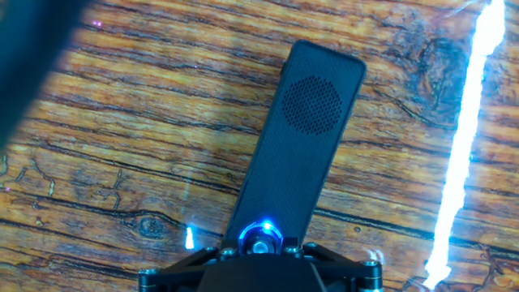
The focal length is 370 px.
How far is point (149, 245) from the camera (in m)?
0.339
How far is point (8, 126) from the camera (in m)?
0.319
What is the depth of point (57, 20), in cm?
31.4
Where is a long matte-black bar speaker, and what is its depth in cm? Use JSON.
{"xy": [323, 73], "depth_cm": 27.7}
